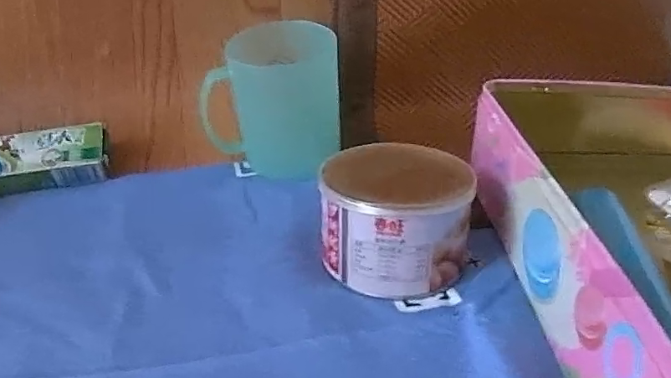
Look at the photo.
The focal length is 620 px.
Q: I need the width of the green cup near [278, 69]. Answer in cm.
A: 10.1 centimeters
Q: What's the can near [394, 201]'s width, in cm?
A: 7.9 centimeters
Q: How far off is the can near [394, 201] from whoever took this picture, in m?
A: 0.311 meters
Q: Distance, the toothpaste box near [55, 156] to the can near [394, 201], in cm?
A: 28.4 centimeters
